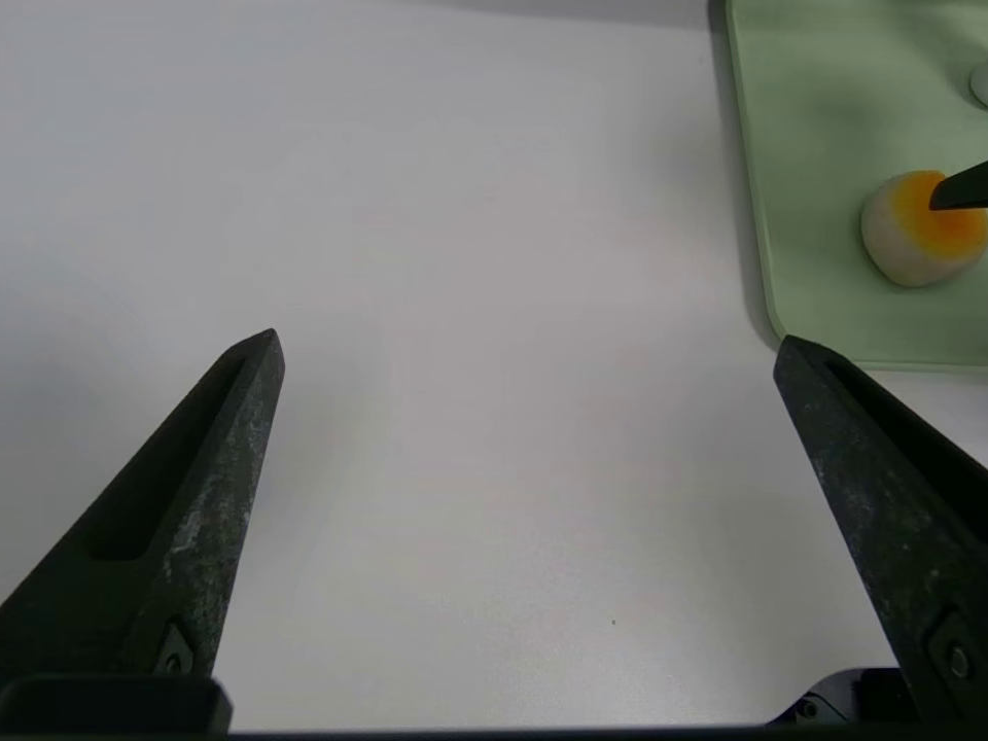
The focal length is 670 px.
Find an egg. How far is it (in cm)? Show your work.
Location: (924, 243)
Endpoints: (879, 187), (962, 270)
Size in pixels = √((962 - 879)² + (270 - 187)²) = 117 px
Real size ≈ 6.1 cm
Depth = focal length × real size / size in pixels = 670 × 6.1 / 117 = 34.9 cm
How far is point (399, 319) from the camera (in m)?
0.329
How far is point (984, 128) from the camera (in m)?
0.410
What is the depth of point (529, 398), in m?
0.324
